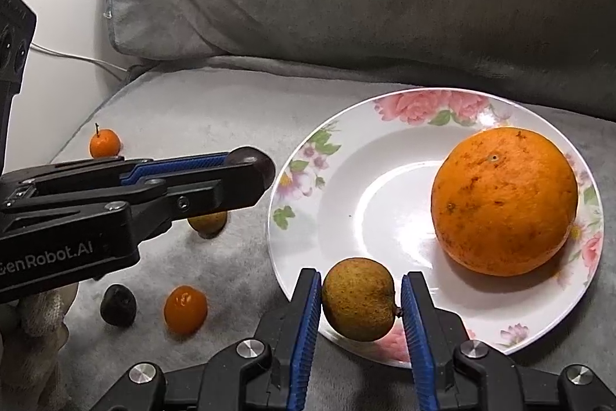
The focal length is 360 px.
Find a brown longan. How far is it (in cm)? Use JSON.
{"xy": [359, 300], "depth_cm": 11.2}
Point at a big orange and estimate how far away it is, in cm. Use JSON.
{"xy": [504, 200], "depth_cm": 13.5}
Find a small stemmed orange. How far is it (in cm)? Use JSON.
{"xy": [105, 142], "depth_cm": 31.2}
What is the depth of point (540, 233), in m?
0.130
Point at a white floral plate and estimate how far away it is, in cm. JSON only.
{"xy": [385, 206], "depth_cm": 21.4}
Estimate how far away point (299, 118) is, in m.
0.293
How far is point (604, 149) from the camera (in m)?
0.212
